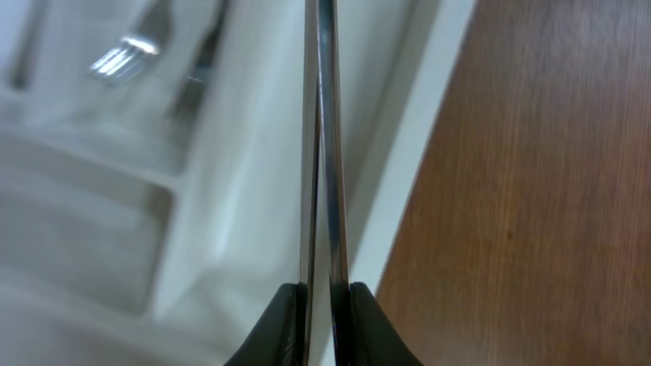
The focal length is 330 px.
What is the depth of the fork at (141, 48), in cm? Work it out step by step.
True span ≈ 2.5 cm
Edges: (126, 33), (153, 60)
Span in the image = √((153 − 126)² + (60 − 33)²) = 38 px
Distance = focal length × true span / span in the image = 330 × 2.5 / 38 = 21.7 cm
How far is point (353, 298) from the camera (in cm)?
8.2
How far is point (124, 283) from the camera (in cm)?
23.3
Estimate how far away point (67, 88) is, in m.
0.222
